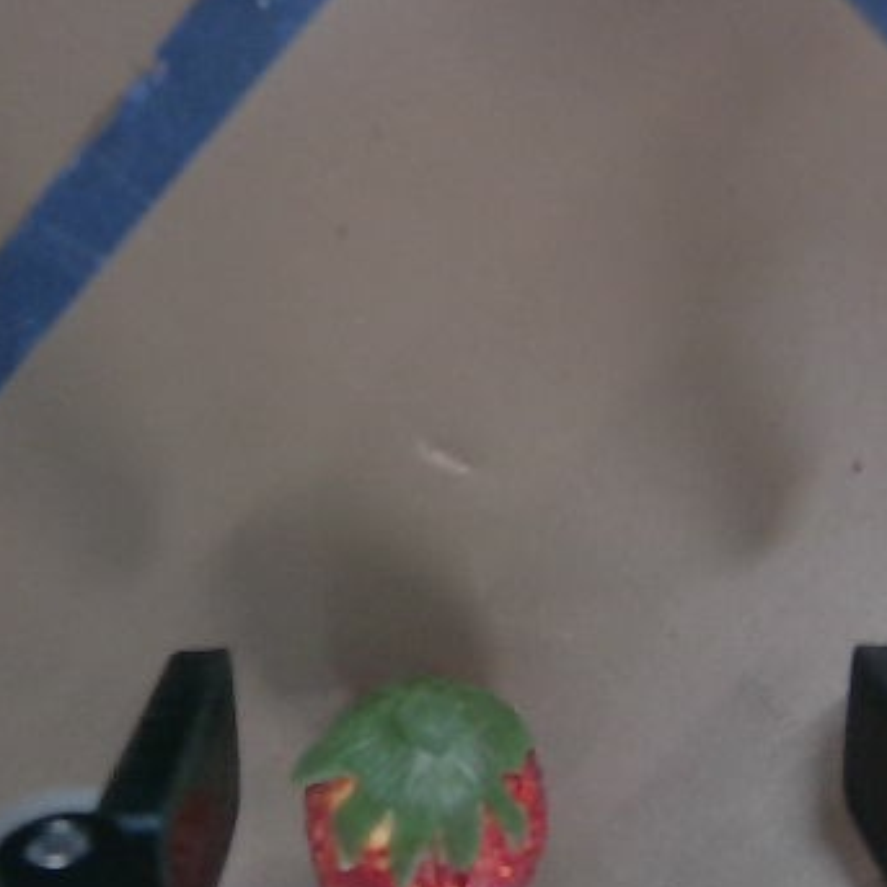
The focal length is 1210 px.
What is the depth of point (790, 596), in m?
0.16
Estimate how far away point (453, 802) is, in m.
0.15
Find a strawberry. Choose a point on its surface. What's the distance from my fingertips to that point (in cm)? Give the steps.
Where the fingertips would meet: pixel (539, 696), depth: about 15.9 cm
Strawberry: pixel (422, 779), depth: about 14.7 cm
Ahead = object depth - fingertip depth = 14.7 - 15.9 = -1.2 cm
Right of the fingertips: about -1.5 cm
Down from the fingertips: about 0.7 cm
Distance = sqrt(ahead^2 + right^2 + down^2) = sqrt((-1.2)^2 + (-1.5)^2 + 0.7^2) = 2.0 cm
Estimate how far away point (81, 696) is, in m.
0.16
